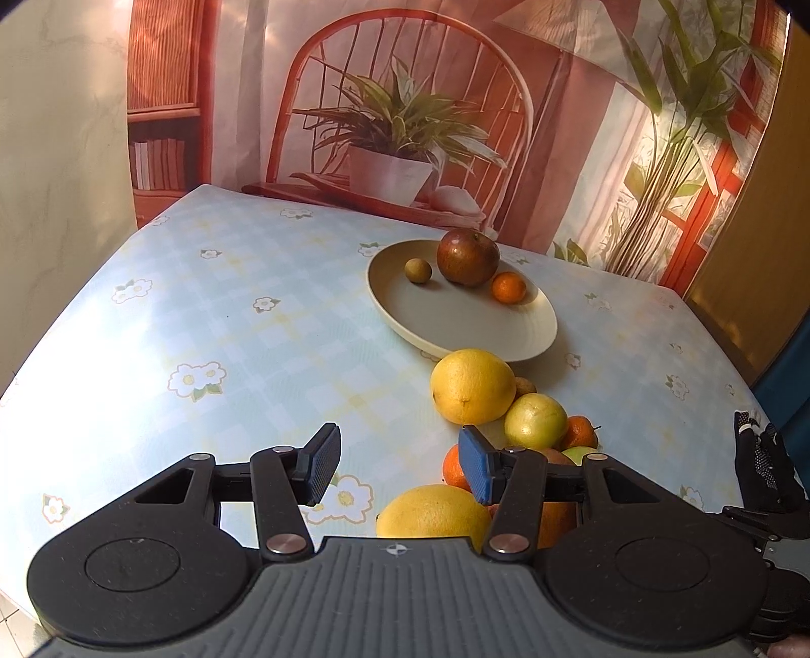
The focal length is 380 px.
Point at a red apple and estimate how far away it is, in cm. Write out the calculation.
Position in the image: (468, 259)
Endpoints: (438, 247), (497, 267)
Size in the image = sqrt((497 - 438)**2 + (267 - 247)**2) = 62 px
Real size ~ 6.6 cm
Depth = focal length * real size / size in the image = 380 * 6.6 / 62 = 40.5 cm
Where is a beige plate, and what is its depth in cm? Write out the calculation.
Position in the image: (440, 316)
Endpoints: (367, 272), (551, 343)
Size in the image = sqrt((551 - 367)**2 + (343 - 272)**2) = 197 px
Real size ~ 18.8 cm
Depth = focal length * real size / size in the image = 380 * 18.8 / 197 = 36.3 cm
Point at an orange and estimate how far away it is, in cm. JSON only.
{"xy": [507, 286], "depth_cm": 39.0}
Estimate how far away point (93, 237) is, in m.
0.70
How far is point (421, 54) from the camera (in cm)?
44.6
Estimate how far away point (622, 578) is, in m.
0.05
